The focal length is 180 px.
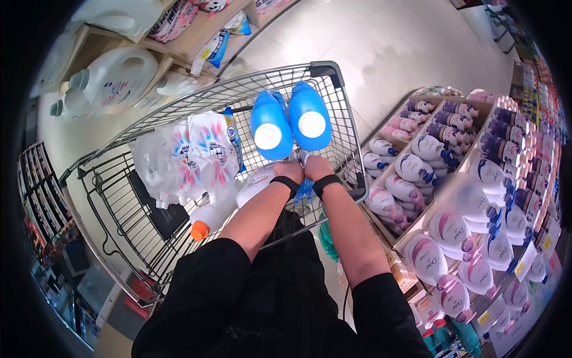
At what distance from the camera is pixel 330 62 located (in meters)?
0.325

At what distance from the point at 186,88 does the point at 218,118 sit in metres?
0.438

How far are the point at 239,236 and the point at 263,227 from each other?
0.192 ft

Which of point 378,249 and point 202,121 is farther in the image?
point 202,121

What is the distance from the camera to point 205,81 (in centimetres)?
86.6

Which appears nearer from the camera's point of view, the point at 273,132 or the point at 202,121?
the point at 273,132

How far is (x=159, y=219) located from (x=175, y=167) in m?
0.200

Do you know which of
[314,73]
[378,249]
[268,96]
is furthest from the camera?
[268,96]

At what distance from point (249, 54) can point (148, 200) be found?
104.7 centimetres

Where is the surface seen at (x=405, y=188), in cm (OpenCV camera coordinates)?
(47.5, 0.9, 69.1)

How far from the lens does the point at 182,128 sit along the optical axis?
496 millimetres

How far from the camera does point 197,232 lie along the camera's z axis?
48.0cm

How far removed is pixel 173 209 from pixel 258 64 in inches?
38.42

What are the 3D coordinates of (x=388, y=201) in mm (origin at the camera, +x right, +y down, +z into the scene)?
(395, 65, 706)

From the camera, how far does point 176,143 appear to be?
475mm

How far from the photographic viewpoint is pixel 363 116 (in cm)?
113.0

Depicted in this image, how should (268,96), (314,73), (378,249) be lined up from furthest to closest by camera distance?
(268,96), (314,73), (378,249)

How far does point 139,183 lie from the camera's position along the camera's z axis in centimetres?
44.9

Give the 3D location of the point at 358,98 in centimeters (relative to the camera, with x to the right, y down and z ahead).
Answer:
(43.2, -59.9, 110.2)

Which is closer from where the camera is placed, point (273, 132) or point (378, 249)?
point (378, 249)

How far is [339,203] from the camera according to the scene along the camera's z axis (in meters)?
0.346

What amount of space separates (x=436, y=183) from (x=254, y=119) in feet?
2.528

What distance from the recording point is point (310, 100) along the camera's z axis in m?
0.409
